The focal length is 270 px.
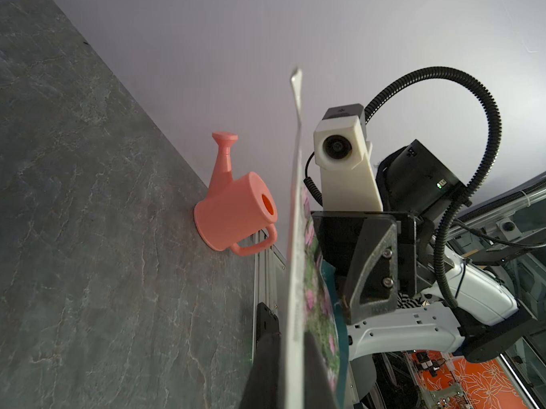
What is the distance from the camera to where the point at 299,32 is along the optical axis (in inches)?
18.99

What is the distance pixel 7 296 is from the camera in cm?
20.9

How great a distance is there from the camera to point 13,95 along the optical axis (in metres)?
0.278

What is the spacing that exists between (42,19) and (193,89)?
0.215 m

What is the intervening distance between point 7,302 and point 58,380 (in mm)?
67

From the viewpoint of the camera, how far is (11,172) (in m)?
0.247

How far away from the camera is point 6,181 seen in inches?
9.46

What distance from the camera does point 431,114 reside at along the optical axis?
22.64 inches

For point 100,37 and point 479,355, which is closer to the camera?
point 479,355

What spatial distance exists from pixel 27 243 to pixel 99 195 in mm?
95

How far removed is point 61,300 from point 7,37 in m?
0.280

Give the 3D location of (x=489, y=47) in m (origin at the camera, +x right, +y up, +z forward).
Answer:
(0.425, 0.288, 0.511)

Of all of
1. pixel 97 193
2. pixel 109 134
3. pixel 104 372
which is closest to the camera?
pixel 104 372

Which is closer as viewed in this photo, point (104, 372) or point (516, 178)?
point (104, 372)

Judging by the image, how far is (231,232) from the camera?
1.516ft

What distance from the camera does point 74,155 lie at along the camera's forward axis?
0.311m

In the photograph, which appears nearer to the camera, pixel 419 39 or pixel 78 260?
pixel 78 260

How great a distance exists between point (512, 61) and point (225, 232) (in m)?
0.647

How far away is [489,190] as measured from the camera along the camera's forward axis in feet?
2.226

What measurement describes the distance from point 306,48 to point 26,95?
418 mm

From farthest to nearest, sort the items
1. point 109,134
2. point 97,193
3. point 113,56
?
point 113,56 > point 109,134 > point 97,193

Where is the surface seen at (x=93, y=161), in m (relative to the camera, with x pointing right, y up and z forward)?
(-0.217, 0.049, 0.332)

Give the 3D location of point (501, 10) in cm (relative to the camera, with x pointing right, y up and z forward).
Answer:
(42.2, 33.6, 47.9)
